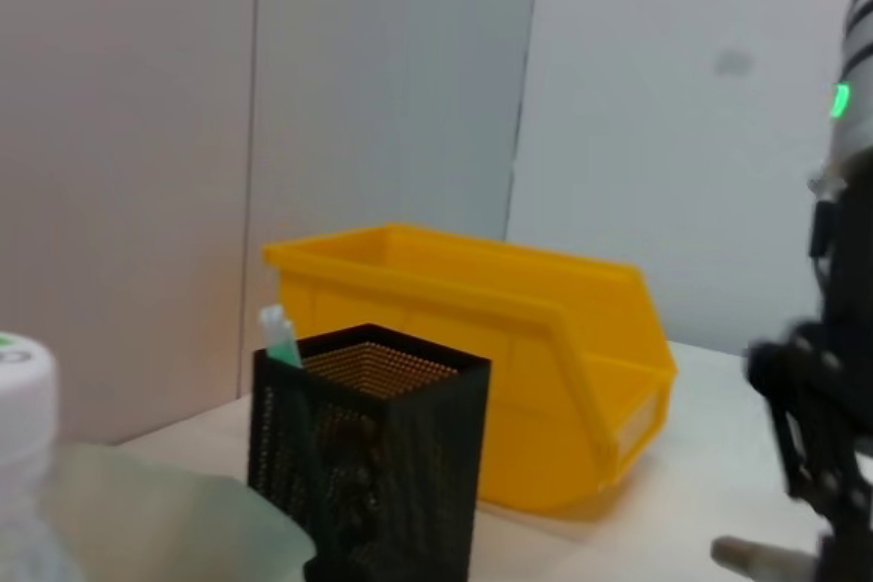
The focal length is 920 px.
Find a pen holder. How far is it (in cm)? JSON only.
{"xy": [367, 434], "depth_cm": 34.4}
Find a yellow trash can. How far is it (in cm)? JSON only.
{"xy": [567, 330], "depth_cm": 45.6}
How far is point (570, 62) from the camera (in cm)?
91.6
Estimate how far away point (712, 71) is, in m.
0.88
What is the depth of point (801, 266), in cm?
89.4
